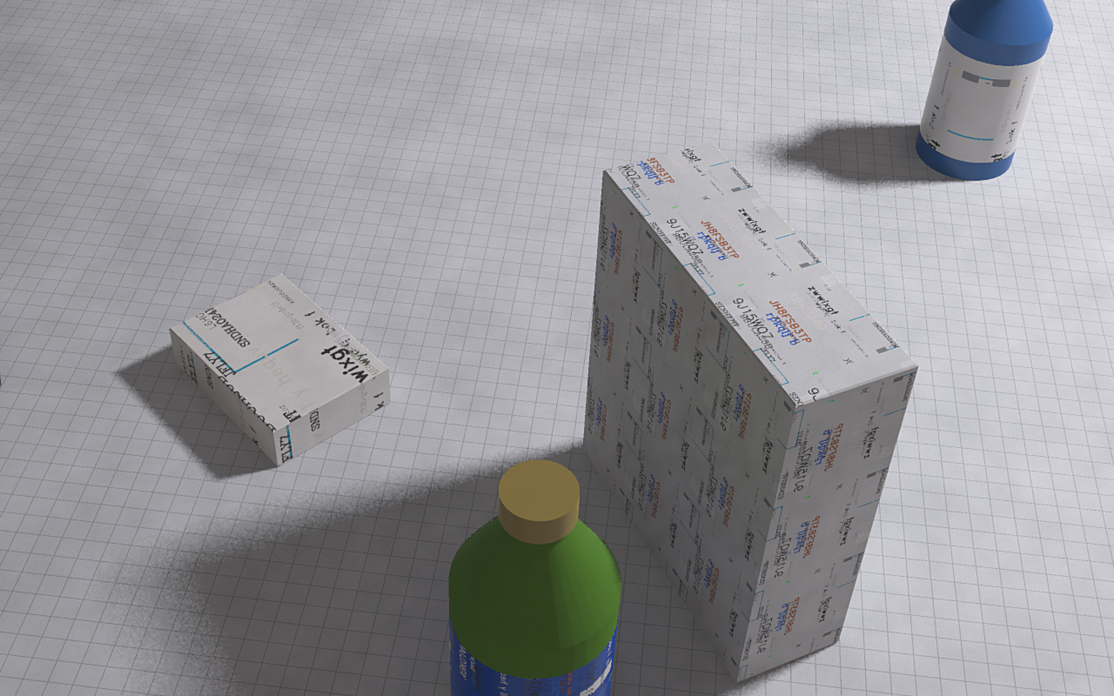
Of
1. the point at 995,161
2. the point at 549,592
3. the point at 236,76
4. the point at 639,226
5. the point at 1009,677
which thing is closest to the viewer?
the point at 549,592

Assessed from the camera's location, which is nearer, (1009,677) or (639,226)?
(639,226)

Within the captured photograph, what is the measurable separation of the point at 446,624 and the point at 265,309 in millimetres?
225

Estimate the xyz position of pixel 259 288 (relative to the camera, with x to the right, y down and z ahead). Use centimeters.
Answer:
(-17.1, -3.4, 83.4)

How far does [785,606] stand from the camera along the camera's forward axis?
65.7 centimetres

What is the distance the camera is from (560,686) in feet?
1.856

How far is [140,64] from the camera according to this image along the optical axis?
41.20 inches

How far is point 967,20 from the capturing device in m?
0.919

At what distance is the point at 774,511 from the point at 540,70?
54.4cm

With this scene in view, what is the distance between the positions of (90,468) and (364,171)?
293mm

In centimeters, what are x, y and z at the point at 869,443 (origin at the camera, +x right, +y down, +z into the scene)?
(12.8, 3.9, 59.7)

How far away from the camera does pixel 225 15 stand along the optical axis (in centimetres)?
110.0

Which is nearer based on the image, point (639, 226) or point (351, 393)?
point (639, 226)

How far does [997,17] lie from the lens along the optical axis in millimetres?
908

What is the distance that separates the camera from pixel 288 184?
951 millimetres

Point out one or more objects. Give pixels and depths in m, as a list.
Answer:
- bottle (533, 594): 0.542 m

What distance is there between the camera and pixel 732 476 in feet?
2.050

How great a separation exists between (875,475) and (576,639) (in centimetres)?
15.4
